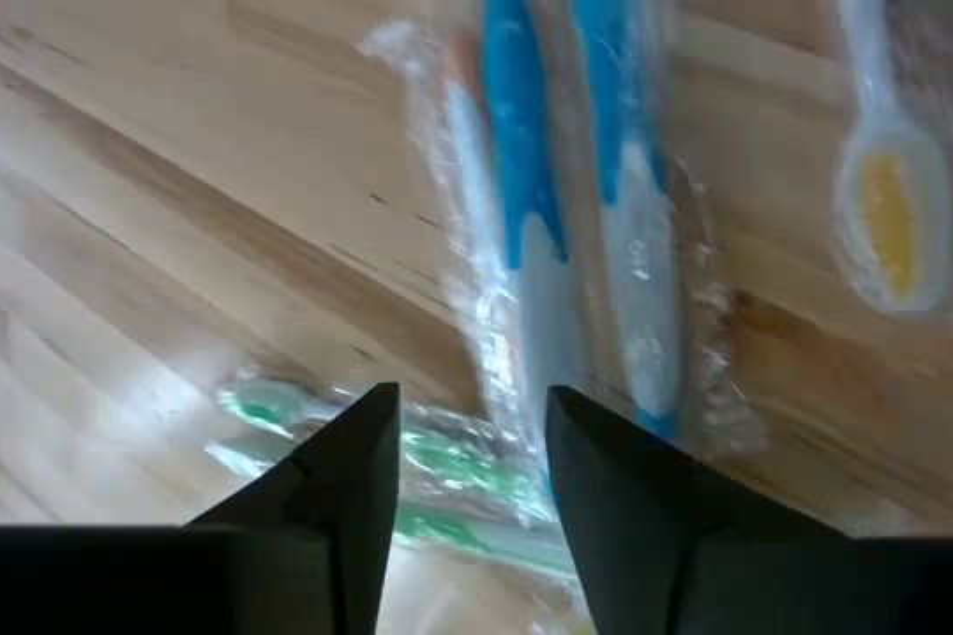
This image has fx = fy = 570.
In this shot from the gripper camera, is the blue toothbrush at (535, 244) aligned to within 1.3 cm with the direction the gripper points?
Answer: nope
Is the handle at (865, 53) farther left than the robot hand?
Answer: nope
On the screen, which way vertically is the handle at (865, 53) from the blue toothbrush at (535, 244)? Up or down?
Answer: up
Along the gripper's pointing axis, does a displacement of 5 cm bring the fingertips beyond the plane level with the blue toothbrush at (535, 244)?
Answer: yep
